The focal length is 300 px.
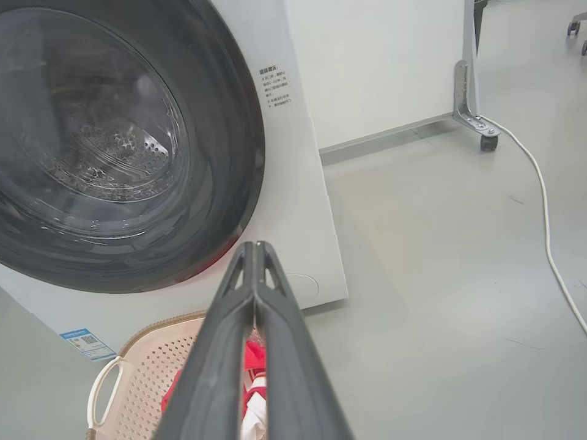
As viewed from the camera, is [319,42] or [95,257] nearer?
[95,257]

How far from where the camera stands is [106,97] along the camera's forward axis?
1.318 ft

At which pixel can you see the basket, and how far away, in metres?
(149, 366), 0.519 metres

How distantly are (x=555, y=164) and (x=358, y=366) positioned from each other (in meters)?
0.767

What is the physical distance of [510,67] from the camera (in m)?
1.544

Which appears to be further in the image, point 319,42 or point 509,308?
point 319,42

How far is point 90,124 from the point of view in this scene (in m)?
0.419

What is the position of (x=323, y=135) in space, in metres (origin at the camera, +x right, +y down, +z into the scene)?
(0.096, -0.278, 1.036)

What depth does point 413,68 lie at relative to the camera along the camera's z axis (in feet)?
3.225

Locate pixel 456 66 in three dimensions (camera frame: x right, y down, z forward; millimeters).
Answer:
(501, -471, 1005)

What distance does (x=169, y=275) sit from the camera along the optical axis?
0.469 metres

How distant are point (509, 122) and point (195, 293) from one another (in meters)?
1.166

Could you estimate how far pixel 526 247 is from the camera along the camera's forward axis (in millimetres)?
650

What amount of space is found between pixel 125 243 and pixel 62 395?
0.528m

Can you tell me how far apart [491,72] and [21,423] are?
2.202m

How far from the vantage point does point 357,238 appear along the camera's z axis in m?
0.809

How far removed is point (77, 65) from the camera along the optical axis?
0.370 metres

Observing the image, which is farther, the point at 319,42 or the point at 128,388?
the point at 319,42
